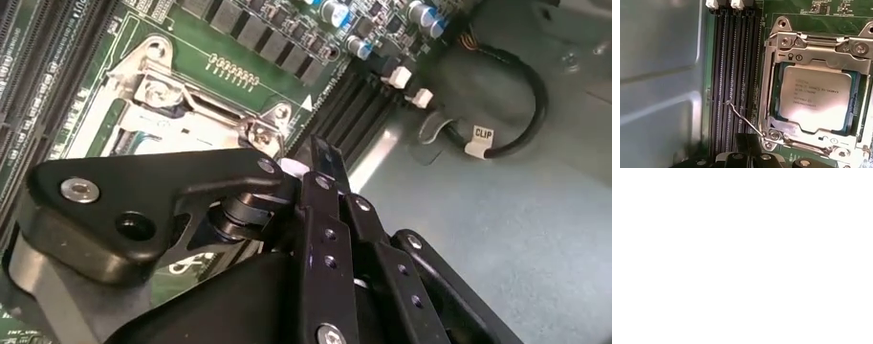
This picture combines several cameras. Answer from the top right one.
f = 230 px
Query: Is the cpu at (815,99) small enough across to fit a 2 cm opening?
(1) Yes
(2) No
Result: (2)
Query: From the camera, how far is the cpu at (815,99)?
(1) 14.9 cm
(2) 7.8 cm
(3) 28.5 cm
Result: (1)
